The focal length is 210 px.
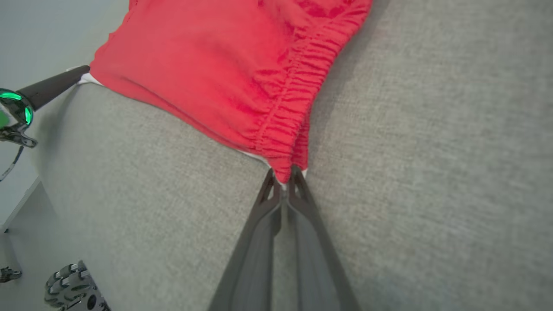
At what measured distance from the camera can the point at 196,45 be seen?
0.158m

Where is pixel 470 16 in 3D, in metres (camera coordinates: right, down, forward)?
(0.085, -0.062, 0.090)

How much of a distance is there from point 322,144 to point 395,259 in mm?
51

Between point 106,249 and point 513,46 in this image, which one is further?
point 106,249

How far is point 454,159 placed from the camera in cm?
7.4

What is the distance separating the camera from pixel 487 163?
70 millimetres

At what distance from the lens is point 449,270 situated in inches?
2.58

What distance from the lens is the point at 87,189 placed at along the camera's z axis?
0.154m

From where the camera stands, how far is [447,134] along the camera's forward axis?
0.077m

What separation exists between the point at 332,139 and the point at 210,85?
0.296 ft

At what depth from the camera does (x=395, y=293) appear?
0.069 meters

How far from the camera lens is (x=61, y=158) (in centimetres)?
18.3

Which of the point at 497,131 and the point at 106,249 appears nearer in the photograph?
the point at 497,131

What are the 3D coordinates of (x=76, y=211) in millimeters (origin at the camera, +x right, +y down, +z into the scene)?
(-146, 40, 150)

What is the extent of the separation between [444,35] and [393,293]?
10.6 cm

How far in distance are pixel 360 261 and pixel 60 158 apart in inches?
9.85

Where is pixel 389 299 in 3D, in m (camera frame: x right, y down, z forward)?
(0.037, 0.047, 0.069)

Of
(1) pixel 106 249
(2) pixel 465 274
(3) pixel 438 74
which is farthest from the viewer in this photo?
(1) pixel 106 249

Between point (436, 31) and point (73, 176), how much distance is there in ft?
0.840

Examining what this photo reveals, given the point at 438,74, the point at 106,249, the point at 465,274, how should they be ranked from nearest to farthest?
1. the point at 465,274
2. the point at 438,74
3. the point at 106,249

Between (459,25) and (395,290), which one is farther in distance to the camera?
(459,25)

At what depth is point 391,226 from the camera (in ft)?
0.246

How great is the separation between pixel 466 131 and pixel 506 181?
2.0 cm
